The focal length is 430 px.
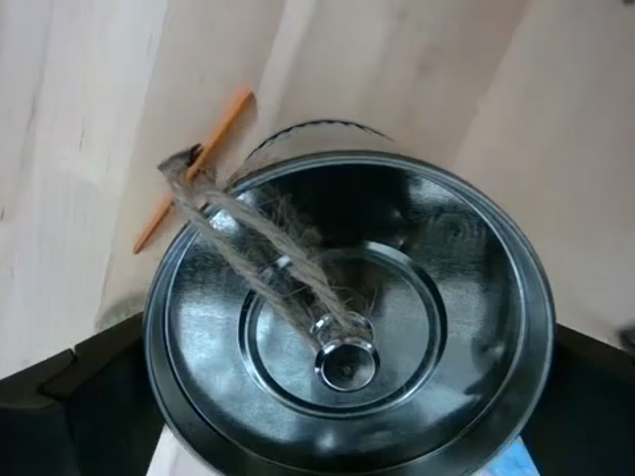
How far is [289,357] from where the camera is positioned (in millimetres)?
79

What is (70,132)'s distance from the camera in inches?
7.64

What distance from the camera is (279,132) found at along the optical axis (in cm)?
19.3

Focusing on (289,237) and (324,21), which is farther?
(324,21)

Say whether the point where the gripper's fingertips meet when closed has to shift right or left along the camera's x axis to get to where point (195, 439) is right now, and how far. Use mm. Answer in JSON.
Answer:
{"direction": "left", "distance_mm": 28}

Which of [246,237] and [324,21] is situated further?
[324,21]

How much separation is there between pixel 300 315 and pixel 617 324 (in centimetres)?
22.0

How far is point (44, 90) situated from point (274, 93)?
0.11 metres

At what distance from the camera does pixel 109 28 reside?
0.18 metres

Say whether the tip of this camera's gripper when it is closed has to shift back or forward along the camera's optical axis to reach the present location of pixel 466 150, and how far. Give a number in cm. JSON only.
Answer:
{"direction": "forward", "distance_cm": 8.9}

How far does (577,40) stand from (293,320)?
7.30 inches

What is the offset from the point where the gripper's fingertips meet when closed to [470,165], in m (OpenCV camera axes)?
(0.066, -0.053, 0.092)

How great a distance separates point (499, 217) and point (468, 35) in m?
0.14

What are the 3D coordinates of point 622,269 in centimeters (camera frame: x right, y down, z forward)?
(15.0, 1.5, 21.8)

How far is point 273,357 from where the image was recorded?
0.08 m

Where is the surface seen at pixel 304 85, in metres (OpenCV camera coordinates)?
(-0.006, -0.067, 0.190)

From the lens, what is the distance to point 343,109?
19.3cm

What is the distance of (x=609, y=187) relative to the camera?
20.5 centimetres

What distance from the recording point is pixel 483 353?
83mm

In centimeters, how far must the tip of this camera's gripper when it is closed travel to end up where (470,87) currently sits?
13.4

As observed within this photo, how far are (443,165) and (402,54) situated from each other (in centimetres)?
5.2

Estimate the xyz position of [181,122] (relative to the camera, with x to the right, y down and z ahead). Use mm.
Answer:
(-62, -53, 194)

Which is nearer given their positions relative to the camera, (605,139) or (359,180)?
(359,180)

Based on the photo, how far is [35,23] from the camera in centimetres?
17.9
